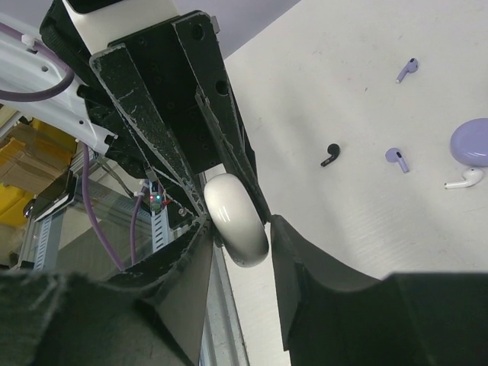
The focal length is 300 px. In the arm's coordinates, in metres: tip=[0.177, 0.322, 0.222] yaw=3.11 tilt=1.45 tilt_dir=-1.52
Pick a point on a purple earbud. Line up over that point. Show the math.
Purple earbud: at (410, 68)
Going straight down, the gripper lands at: (351, 293)
Gap right in the picture: about 0.122 m
Gap up in the picture: about 0.252 m
Picture right, in the arm's axes = (cos(yaw), sin(yaw)) = (cos(3.11), sin(3.11)) = (-1.000, 0.032)
Picture up, in the arm's axes = (-sin(yaw), cos(yaw)) = (-0.032, -1.000)
Move = gap right * picture right + gap up * picture up = 0.122 * (-1.000, 0.032) + 0.252 * (-0.032, -1.000) = (-0.130, -0.248) m
Target = tip + move = (0.177, 0.322) + (-0.130, -0.248) = (0.047, 0.074) m
Length of the move = sqrt((-0.130)^2 + (-0.248)^2) = 0.280 m
Lined up already (within 0.02 m)? 0.280 >= 0.02, so no
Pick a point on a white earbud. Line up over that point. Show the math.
White earbud: at (473, 174)
Going straight down, the gripper lands at: (351, 293)
Gap right in the picture: about 0.134 m
Gap up in the picture: about 0.091 m
Picture right, in the arm's axes = (cos(yaw), sin(yaw)) = (cos(3.11), sin(3.11)) = (-1.000, 0.032)
Picture up, in the arm's axes = (-sin(yaw), cos(yaw)) = (-0.032, -1.000)
Move = gap right * picture right + gap up * picture up = 0.134 * (-1.000, 0.032) + 0.091 * (-0.032, -1.000) = (-0.137, -0.087) m
Target = tip + move = (0.177, 0.322) + (-0.137, -0.087) = (0.040, 0.235) m
Length of the move = sqrt((-0.137)^2 + (-0.087)^2) = 0.162 m
Lined up already (within 0.02 m)? 0.162 >= 0.02, so no
